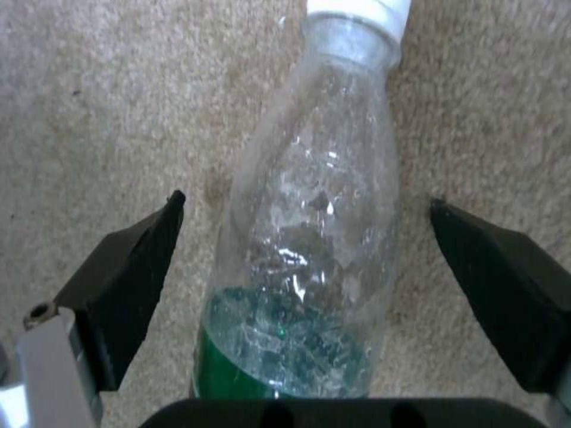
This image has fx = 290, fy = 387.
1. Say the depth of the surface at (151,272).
9 cm.
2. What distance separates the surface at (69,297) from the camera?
7 cm.
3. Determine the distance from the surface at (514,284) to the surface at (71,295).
12 cm.
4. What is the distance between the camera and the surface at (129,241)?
9 cm.
